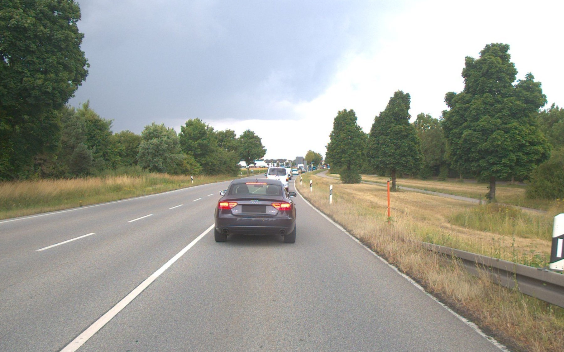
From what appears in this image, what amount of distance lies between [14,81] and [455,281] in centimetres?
1914

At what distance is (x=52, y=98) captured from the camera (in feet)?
67.5

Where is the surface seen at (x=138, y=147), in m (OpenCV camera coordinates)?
(-19.18, -3.56, 67.27)

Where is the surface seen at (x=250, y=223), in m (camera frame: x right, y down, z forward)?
(-0.64, 0.91, 10.09)

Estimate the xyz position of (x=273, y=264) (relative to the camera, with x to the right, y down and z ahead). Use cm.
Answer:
(-14, 144, 860)

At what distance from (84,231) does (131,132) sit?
193 ft

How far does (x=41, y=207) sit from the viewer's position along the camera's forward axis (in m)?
22.2

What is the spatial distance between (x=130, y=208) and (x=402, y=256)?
15.6 meters

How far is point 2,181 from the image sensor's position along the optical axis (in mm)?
40805

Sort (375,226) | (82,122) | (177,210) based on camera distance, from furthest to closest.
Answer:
(82,122) → (177,210) → (375,226)

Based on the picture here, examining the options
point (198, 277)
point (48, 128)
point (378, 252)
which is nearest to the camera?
point (198, 277)

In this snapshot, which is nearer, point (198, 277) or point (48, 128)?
point (198, 277)

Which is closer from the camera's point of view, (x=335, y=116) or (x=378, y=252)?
(x=378, y=252)

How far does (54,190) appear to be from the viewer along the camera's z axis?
30.8 m

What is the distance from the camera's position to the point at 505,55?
3359cm

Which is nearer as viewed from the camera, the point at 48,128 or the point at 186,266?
the point at 186,266

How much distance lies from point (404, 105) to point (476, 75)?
65.6 feet

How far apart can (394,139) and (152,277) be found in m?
47.5

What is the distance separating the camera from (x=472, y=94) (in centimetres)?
3372

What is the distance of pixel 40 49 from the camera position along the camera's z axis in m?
20.5

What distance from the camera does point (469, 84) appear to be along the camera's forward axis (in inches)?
1343

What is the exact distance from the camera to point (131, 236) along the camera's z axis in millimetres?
12350

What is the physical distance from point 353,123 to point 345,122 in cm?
177
